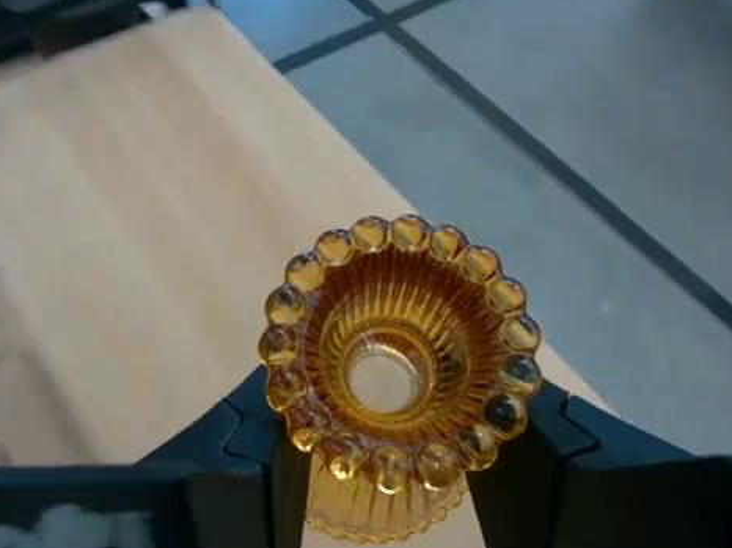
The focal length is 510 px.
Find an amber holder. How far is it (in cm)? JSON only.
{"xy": [401, 339], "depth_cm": 9.5}
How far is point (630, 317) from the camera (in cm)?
140.0
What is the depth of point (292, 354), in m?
0.079
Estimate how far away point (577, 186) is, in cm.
161.0
